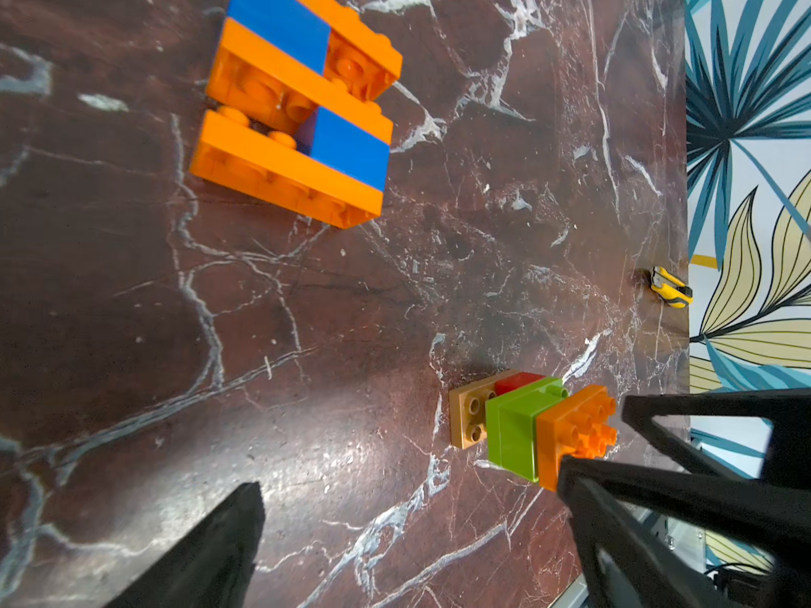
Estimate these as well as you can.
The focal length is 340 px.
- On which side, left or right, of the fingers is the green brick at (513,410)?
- That's right.
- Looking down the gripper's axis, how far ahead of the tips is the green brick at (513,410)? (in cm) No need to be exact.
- Still 7 cm.
